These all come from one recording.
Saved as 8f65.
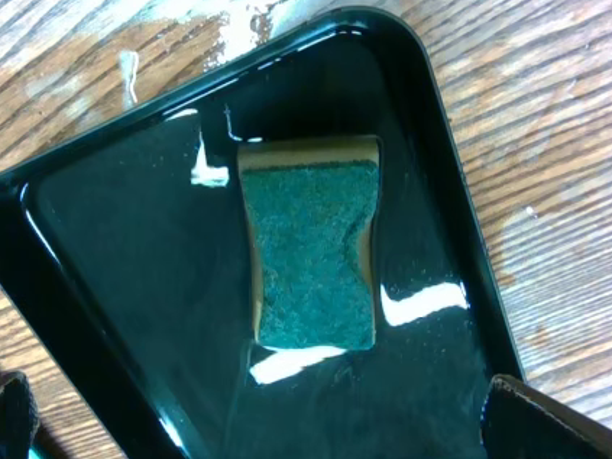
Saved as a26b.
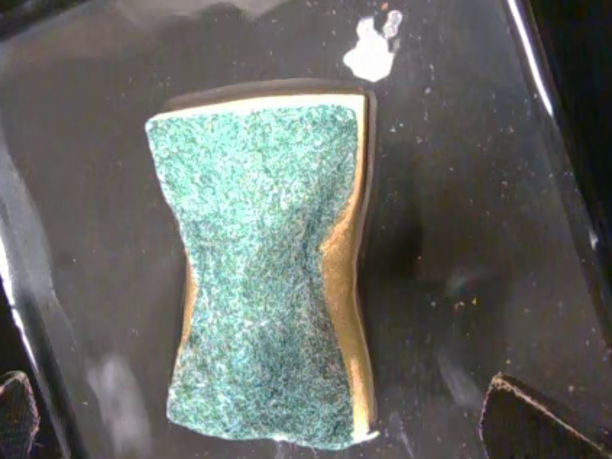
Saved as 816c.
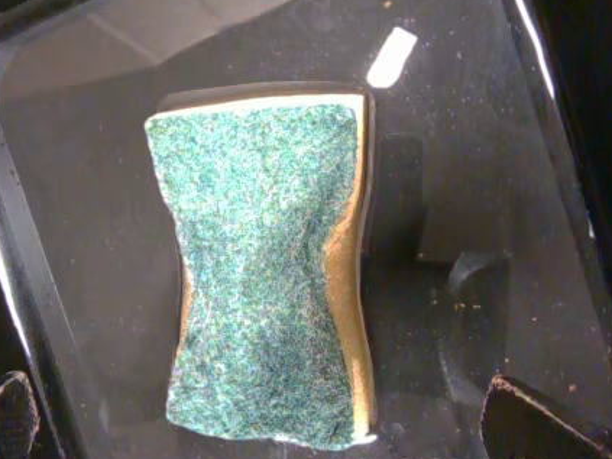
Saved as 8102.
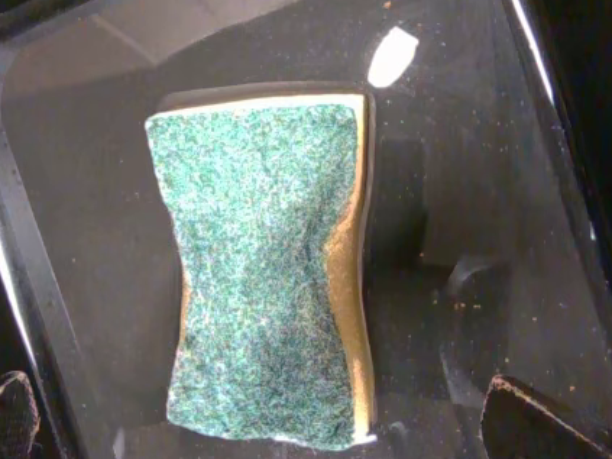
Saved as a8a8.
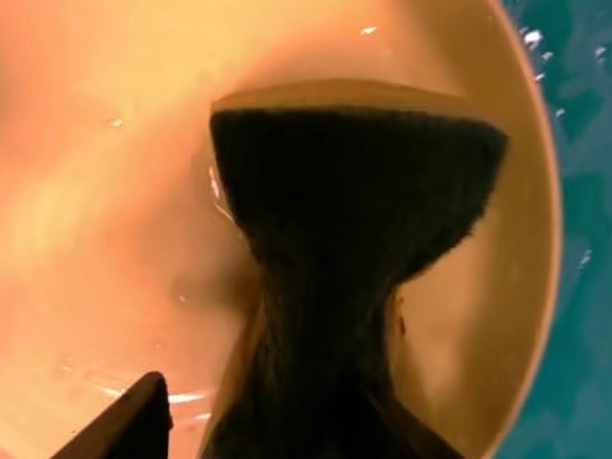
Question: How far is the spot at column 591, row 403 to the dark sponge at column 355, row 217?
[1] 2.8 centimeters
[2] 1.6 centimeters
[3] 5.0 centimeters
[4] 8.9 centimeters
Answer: [4]

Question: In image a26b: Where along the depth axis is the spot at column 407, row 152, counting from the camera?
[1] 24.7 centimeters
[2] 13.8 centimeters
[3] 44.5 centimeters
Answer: [2]

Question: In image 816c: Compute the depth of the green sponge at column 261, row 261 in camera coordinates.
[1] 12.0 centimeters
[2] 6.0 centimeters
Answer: [1]

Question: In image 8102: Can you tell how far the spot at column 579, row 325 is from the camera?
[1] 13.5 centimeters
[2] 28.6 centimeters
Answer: [1]

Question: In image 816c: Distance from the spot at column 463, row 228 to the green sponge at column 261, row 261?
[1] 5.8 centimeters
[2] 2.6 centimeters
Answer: [1]

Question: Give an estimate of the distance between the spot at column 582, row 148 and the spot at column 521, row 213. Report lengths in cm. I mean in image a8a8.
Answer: 2.0 centimeters.

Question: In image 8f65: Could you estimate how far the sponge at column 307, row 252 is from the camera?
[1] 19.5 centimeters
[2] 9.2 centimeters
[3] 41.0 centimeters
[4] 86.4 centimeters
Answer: [1]

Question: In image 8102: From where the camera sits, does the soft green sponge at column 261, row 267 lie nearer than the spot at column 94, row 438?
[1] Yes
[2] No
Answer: [1]

